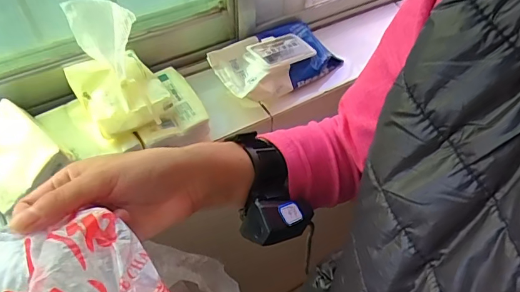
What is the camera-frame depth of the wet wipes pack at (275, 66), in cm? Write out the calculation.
Opposite edges: (222, 83), (323, 44)
Actual size parallel to the image plane ≈ 15.1 cm
Size in pixels = sqrt((323 - 222)^2 + (83 - 44)^2) = 108 px
Focal length ≈ 420 px
Distance = focal length * actual size / size in pixels = 420 * 15.1 / 108 = 58.7 cm
